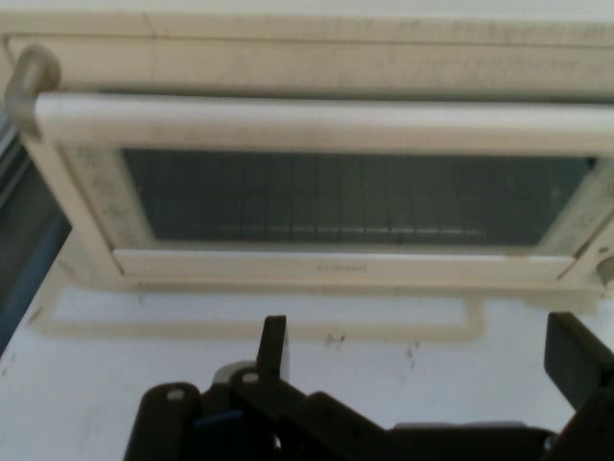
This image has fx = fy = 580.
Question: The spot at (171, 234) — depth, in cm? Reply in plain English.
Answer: In this image, the depth of the spot at (171, 234) is roughly 51.6 cm.

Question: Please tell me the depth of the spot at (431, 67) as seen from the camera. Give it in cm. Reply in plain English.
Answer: Measured from the camera, the spot at (431, 67) is 32.2 cm away.

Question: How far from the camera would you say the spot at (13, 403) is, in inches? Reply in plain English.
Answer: The z-distance from the camera to the spot at (13, 403) is 19.5 in.

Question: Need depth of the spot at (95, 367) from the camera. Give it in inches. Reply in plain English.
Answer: Looking through the camera, the spot at (95, 367) is about 20.3 in away.

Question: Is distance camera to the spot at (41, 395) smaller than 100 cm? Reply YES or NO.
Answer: YES

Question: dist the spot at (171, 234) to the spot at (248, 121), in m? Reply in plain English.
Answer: The distance from the spot at (171, 234) to the spot at (248, 121) is 0.249 m.

